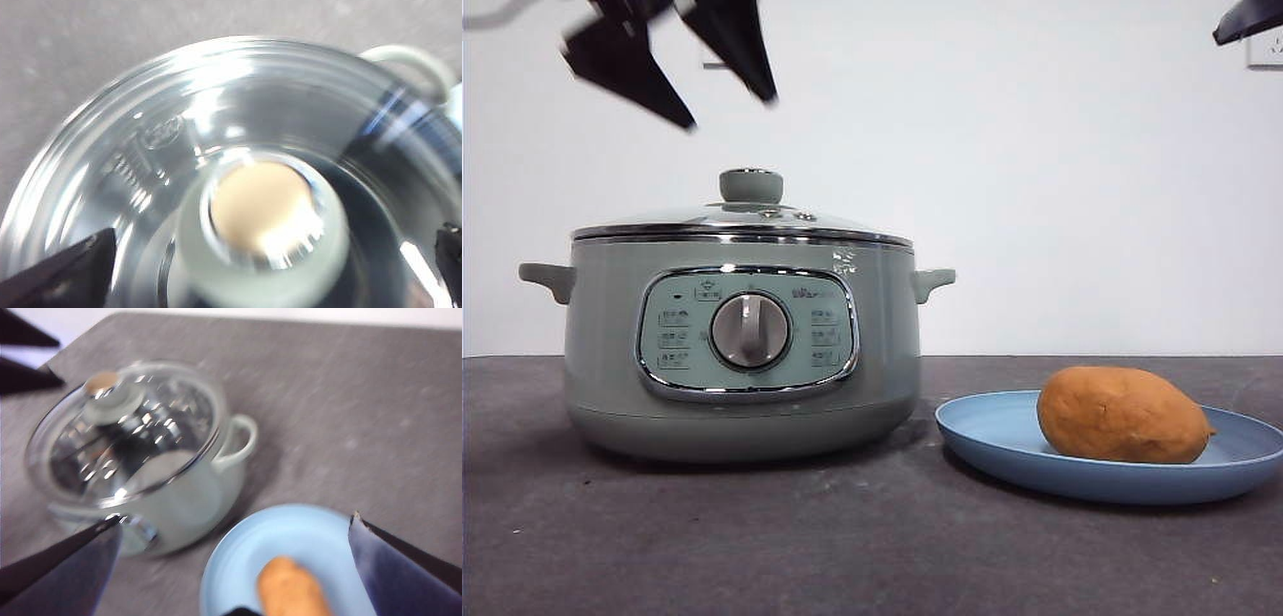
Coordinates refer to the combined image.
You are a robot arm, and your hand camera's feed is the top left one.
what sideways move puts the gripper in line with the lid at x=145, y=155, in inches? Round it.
left by 3 in

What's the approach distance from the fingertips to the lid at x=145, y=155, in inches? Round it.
6 in

